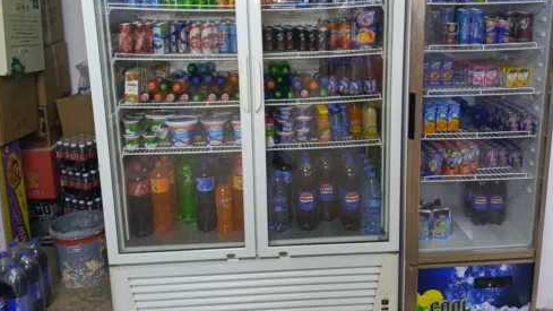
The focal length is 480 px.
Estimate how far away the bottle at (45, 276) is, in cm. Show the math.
Edges: (33, 239), (51, 304)
Actual span: about 33.6 cm
Span in pixels = sqrt((51 - 33)^2 + (304 - 239)^2) = 67 px
Distance = focal length * actual span / span in pixels = 480 * 33.6 / 67 = 240.7 cm
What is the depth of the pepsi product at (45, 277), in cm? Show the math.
Edges: (34, 238), (51, 304)
Actual span: about 33.6 cm
Span in pixels = sqrt((51 - 34)^2 + (304 - 238)^2) = 68 px
Distance = focal length * actual span / span in pixels = 480 * 33.6 / 68 = 237.2 cm
